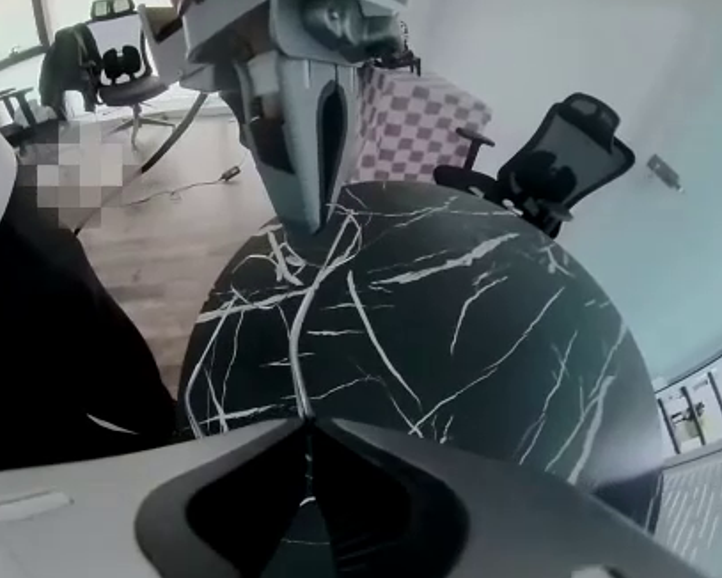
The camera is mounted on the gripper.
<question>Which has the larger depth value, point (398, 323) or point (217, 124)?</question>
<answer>Point (217, 124).</answer>
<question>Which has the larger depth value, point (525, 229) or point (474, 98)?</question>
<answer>Point (474, 98).</answer>
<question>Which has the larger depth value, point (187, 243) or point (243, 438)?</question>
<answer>Point (187, 243).</answer>
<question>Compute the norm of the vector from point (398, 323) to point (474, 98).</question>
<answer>61.4 inches.</answer>
